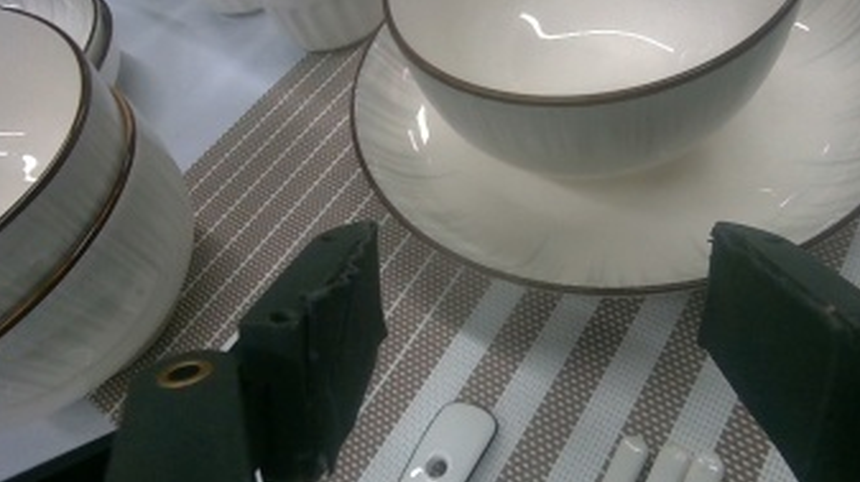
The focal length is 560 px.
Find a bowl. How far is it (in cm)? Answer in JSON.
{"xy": [70, 192], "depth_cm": 13.2}
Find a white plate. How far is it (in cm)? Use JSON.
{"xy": [805, 156], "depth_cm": 17.4}
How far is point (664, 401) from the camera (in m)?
0.153
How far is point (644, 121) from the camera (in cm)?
12.7
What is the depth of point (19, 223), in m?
0.122
